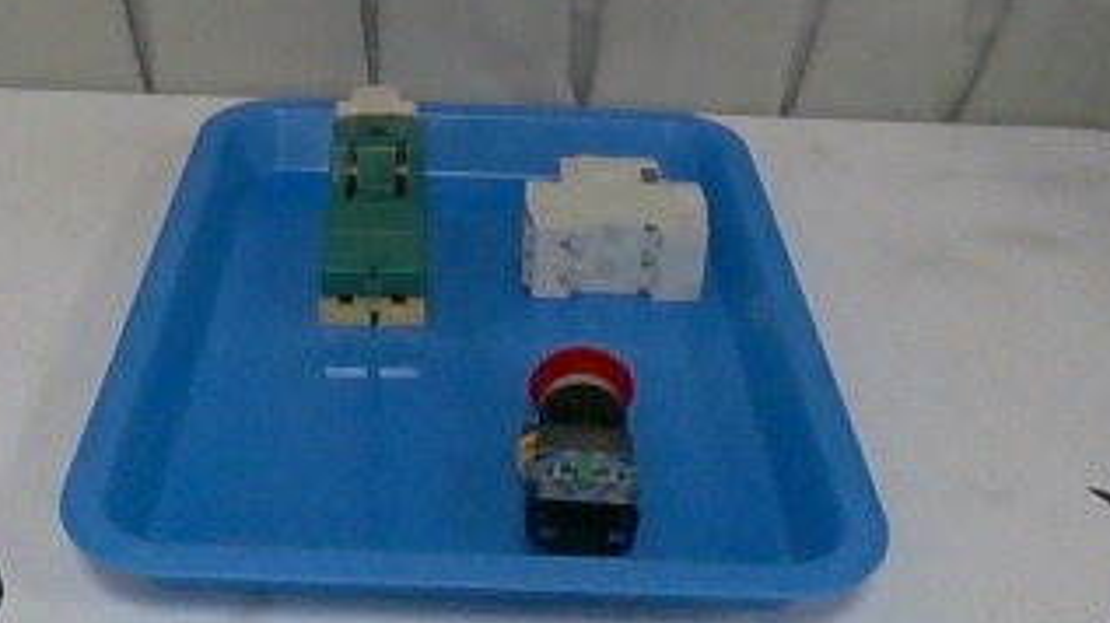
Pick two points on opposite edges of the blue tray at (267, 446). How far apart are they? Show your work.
True size: about 25.7 cm
Edge pixels: (123, 338), (826, 366)
Size in pixels = sqrt((826 - 123)^2 + (366 - 338)^2) = 704 px
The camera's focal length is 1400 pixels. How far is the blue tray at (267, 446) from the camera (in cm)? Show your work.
Depth = focal length * true size / size in pixels = 1400 * 25.7 / 704 = 51.1 cm
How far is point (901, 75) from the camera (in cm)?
73.2
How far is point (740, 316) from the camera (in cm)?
57.1
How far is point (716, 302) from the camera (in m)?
0.595
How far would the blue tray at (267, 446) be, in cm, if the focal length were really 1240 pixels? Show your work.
Depth = focal length * true size / size in pixels = 1240 * 25.7 / 704 = 45.3 cm
